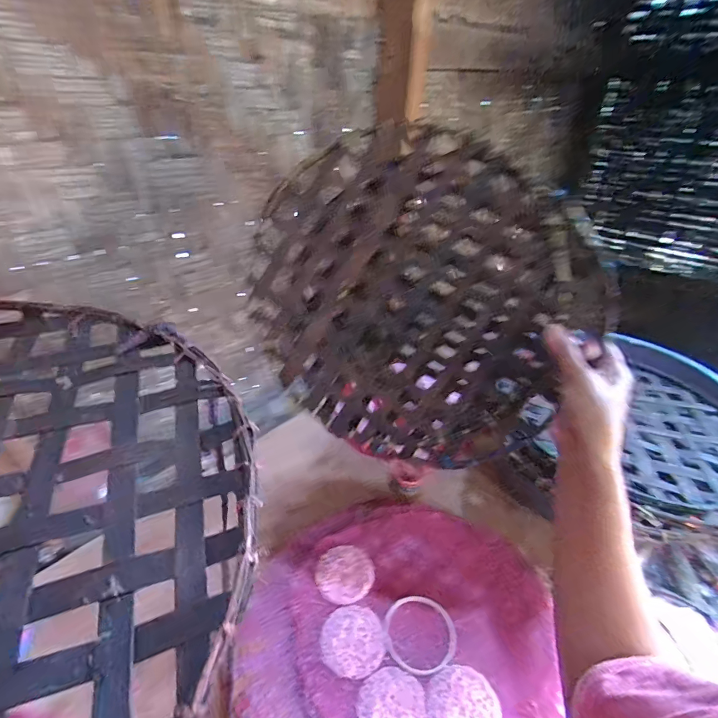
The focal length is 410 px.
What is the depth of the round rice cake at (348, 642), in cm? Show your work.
Opposite edges: (352, 604), (352, 680)
True size ≈ 9.6 cm
Apparent size = 680 - 604 = 76 px
Distance = focal length · true size / apparent size = 410 · 9.6 / 76 = 51.8 cm
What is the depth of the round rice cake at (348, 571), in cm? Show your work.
Opposite edges: (314, 575), (375, 575)
True size ≈ 8.8 cm
Apparent size = 375 - 314 = 61 px
Distance = focal length · true size / apparent size = 410 · 8.8 / 61 = 59.1 cm
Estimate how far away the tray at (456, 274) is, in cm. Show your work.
Opposite edges: (250, 295), (618, 295)
True size ≈ 39.9 cm
Apparent size = 618 - 250 = 368 px
Distance = focal length · true size / apparent size = 410 · 39.9 / 368 = 44.5 cm
